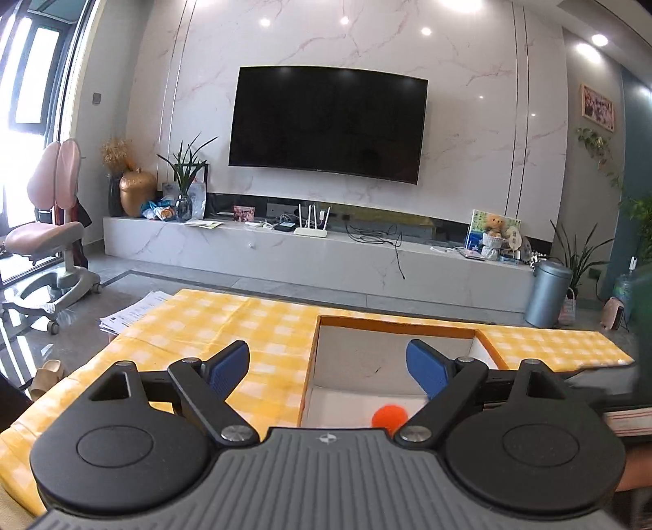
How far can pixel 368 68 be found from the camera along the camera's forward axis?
1.50 m

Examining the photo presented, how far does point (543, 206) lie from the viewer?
63.88 inches

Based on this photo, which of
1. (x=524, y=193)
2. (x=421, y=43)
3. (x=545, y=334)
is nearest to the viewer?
(x=545, y=334)

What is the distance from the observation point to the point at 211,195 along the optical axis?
1.85 m

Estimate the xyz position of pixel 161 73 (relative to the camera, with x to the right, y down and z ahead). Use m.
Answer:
(-1.173, -1.407, 1.581)

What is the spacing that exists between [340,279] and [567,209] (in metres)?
1.68

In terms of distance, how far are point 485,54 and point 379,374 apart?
203.5 centimetres

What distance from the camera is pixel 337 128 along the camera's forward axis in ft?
5.11

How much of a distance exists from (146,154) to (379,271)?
178.4 cm

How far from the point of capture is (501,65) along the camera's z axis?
1372 millimetres

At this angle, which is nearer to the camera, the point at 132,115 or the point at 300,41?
the point at 300,41

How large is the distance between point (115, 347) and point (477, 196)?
1890 millimetres

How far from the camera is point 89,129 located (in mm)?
1477

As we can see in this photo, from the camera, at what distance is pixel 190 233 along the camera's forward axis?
1682mm

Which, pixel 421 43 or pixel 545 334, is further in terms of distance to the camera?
pixel 421 43

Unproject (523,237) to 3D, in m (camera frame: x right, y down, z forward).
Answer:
(1.282, -0.221, 1.694)

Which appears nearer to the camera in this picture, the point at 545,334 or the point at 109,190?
the point at 545,334

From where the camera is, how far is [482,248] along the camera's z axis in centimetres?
171.2

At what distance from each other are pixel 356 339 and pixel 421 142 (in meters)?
1.51

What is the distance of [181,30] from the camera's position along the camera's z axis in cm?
146.5

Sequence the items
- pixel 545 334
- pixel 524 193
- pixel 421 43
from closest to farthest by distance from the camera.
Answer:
pixel 545 334, pixel 421 43, pixel 524 193

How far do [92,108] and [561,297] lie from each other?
3267mm

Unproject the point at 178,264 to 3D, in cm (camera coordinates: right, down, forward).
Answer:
(-93.0, -4.5, 175.0)
